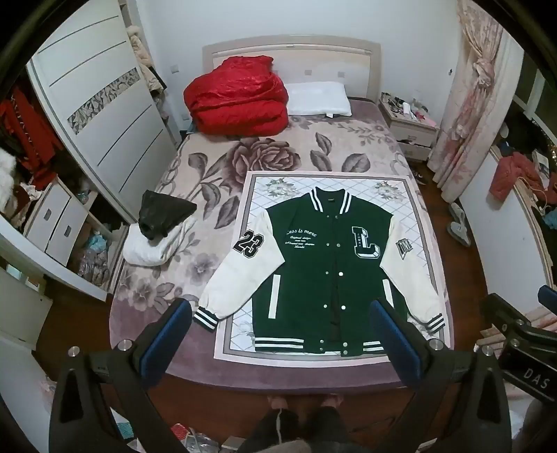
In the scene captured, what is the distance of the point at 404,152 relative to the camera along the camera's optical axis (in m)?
1.557

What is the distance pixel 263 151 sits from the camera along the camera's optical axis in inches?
44.05

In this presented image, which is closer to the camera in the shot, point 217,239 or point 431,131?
point 217,239

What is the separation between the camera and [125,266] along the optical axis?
2.618 feet

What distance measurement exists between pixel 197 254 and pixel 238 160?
56.2 centimetres

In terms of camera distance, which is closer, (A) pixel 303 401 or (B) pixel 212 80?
(A) pixel 303 401

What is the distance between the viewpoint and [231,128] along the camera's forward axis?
43.81 inches

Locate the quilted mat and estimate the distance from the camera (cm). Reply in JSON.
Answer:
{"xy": [260, 189], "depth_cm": 97.2}

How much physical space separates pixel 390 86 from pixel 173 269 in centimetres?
205.6

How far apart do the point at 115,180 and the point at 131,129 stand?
43.0cm

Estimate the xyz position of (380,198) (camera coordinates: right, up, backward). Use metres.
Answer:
(0.461, 0.174, -0.897)

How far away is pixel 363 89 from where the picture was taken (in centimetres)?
135.2

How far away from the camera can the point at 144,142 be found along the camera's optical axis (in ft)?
4.606

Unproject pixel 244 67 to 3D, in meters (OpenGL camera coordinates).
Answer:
(-0.221, 1.042, -1.009)

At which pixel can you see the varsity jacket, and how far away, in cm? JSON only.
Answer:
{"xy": [324, 265], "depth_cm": 74.6}

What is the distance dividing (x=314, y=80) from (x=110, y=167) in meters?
1.657

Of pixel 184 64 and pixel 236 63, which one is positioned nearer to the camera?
pixel 236 63

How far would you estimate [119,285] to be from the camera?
751 millimetres

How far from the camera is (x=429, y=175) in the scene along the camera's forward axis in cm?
153.9
